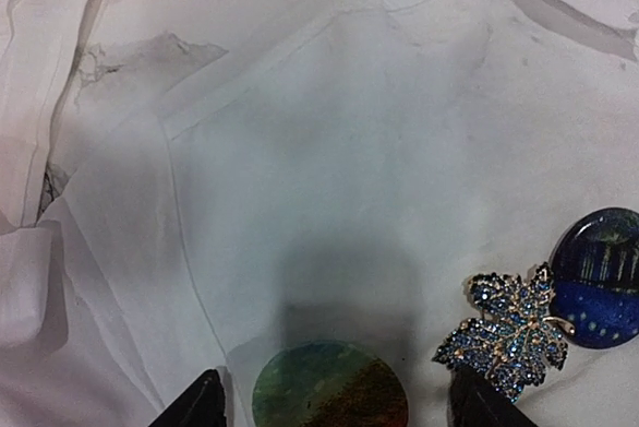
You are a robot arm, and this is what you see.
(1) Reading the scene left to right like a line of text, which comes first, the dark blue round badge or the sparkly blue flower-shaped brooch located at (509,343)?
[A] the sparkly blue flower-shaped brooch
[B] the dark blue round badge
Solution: [A]
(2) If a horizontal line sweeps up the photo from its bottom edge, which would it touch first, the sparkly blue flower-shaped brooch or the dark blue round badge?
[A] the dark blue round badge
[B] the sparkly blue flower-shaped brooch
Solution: [B]
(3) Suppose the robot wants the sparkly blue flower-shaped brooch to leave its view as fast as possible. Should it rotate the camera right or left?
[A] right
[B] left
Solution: [B]
